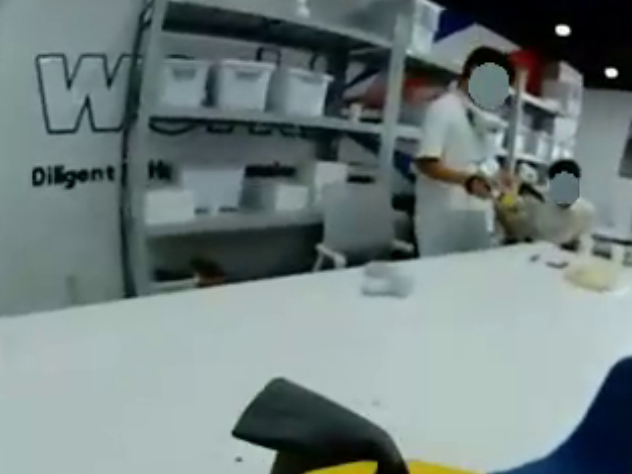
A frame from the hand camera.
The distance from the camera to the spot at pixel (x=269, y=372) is 26.6 in.
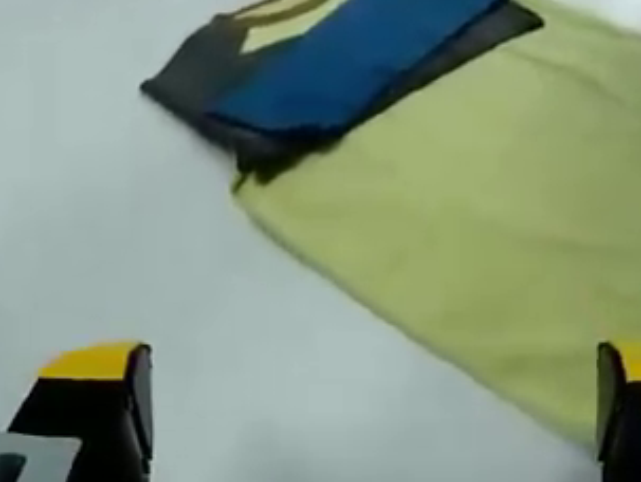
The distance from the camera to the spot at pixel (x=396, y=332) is 7.6 in.
